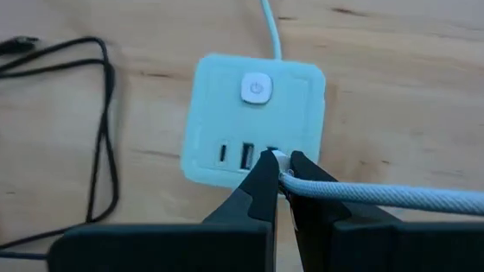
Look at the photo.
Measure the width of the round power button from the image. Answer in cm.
About 1.5 centimetres, judging by the image.
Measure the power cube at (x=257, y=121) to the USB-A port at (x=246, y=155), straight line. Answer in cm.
Around 1.8 centimetres.
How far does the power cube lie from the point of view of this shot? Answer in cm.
I'd estimate 13.7 centimetres.
